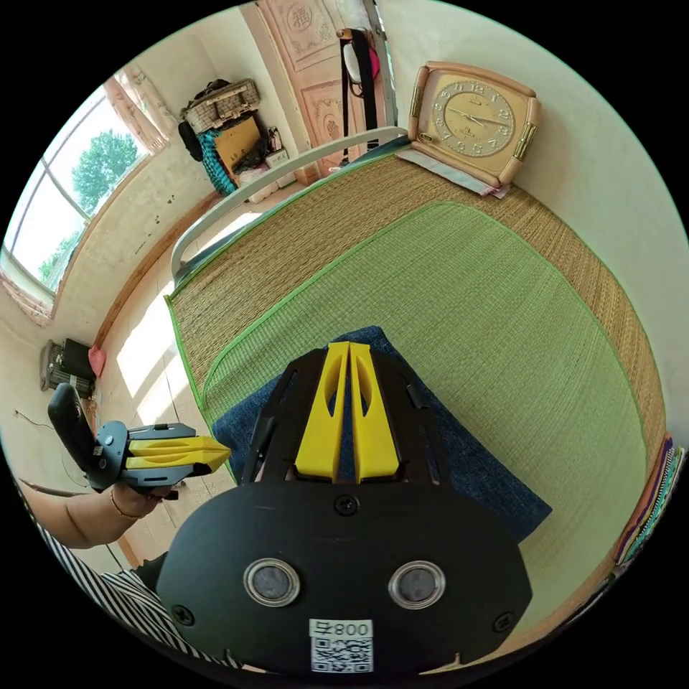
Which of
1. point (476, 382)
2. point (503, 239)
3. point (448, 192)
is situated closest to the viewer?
point (476, 382)

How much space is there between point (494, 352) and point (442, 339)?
0.092 m

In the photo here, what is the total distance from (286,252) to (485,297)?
1.355 ft

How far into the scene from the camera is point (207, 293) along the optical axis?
0.405 meters

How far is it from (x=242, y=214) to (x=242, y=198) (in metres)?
1.688

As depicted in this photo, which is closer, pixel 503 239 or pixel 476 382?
pixel 476 382

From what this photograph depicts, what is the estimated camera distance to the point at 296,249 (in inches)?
15.86

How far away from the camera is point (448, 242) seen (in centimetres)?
34.8

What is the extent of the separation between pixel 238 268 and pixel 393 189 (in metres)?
0.445

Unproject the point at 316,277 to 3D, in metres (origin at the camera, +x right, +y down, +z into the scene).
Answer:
(-0.059, -0.139, 0.367)

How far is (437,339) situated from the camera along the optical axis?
299 millimetres

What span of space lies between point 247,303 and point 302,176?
1.878 m

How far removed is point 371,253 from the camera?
36.7 centimetres

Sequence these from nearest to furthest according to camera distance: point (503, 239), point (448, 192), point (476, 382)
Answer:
point (476, 382), point (503, 239), point (448, 192)

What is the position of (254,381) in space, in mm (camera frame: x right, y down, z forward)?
(-157, 52, 319)

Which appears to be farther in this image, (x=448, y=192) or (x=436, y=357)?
(x=448, y=192)

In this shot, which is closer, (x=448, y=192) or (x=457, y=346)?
(x=457, y=346)

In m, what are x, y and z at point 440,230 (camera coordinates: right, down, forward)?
(0.200, -0.258, 0.361)

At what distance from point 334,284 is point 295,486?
0.347 m

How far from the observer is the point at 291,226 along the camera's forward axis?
434mm

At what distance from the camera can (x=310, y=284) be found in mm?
364

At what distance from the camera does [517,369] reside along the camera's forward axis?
0.848 ft

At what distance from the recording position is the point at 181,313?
400 millimetres
